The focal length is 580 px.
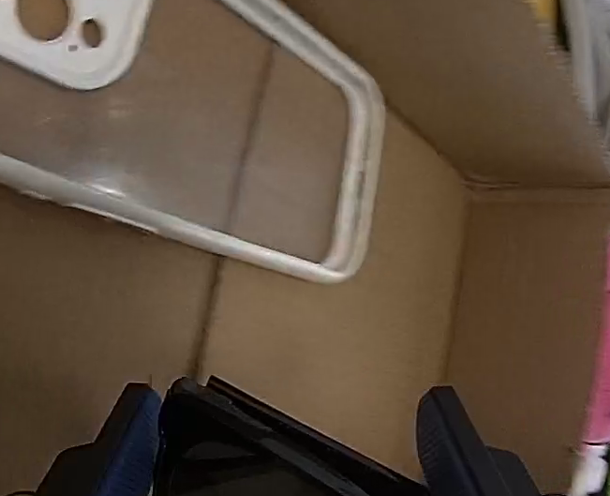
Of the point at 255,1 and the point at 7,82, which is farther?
the point at 255,1

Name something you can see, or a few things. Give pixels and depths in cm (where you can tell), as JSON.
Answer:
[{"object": "white-rimmed clear phone case", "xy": [137, 82]}, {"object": "open cardboard box", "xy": [522, 62], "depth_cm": 17.2}]

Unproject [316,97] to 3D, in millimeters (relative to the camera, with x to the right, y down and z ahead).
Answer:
(4, -50, 188)

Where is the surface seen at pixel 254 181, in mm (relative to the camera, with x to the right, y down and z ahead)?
(-15, -19, 167)

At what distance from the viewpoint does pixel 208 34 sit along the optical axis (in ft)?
0.490

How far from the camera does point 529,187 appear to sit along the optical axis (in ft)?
0.916

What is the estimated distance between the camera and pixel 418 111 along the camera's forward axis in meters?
0.226

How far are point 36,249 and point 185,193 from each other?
45mm

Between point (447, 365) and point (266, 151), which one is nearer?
point (266, 151)

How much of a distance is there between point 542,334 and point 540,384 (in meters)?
0.024

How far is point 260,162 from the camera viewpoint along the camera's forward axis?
6.61 inches

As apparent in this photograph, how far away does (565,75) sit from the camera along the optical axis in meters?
0.174

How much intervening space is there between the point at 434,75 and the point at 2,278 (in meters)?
0.155

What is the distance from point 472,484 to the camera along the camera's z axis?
78 mm

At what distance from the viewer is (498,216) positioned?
0.939ft

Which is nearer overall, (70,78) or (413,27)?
(70,78)

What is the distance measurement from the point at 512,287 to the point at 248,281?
15.9 centimetres

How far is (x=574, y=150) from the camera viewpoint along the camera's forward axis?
228 millimetres
